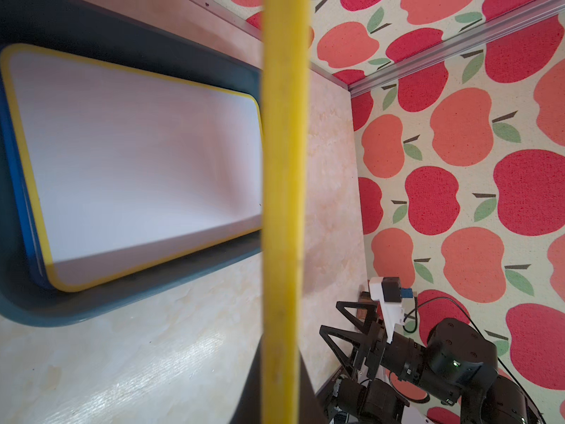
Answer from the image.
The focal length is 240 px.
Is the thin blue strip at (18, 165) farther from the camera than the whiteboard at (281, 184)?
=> Yes
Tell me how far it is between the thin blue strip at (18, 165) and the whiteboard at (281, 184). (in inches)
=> Roughly 10.5 inches
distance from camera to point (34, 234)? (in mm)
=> Roughly 202 millimetres
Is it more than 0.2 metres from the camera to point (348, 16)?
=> Yes
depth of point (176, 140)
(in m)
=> Roughly 0.298 metres
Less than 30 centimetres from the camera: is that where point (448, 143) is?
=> No
